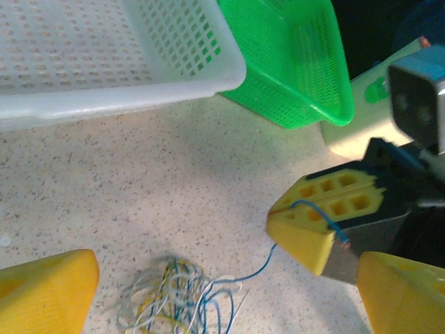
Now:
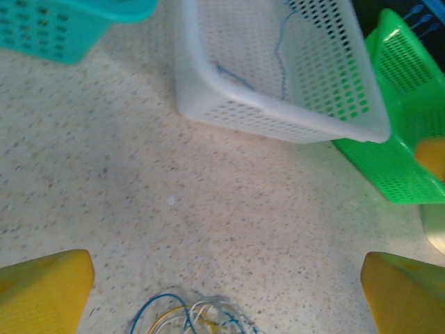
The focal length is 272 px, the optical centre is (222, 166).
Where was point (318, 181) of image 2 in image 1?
[200, 139]
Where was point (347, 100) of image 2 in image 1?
[198, 43]
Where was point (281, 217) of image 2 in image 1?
[164, 196]
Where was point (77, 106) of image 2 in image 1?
out of view
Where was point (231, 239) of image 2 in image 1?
[105, 247]
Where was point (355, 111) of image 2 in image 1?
[209, 55]
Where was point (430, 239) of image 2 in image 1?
[331, 148]
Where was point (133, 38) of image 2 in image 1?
out of view
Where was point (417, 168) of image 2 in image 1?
[291, 95]
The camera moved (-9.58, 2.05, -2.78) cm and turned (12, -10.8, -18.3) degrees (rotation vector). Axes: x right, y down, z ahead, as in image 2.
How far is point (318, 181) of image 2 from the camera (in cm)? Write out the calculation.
In image 1: (200, 139)
Lens distortion: small
Without the rotation = (200, 139) rotated by (-12, 10.8, 18.3) degrees = (251, 198)
Parallax in x = 251 - 318 = -67 px
Pixels from centre = 251 - 222 = 29 px
Depth = (focal length * move right - pixels from centre * move ahead) / parallax = (272 * (-9.58) - 29 * (-2.78)) / (-67) = (-2605.76 - (-80.62)) / (-67) = -2525.14 / (-67) = 37.7 cm
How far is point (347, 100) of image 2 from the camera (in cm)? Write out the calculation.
In image 1: (198, 43)
Lens distortion: small
Without the rotation = (198, 43) rotated by (-12, 10.8, 18.3) degrees = (278, 111)
Parallax in x = 278 - 347 = -69 px
Pixels from centre = 278 - 222 = 56 px
Depth = (focal length * move right - pixels from centre * move ahead) / parallax = (272 * (-9.58) - 56 * (-2.78)) / (-69) = (-2605.76 - (-155.68)) / (-69) = -2450.08 / (-69) = 35.5 cm
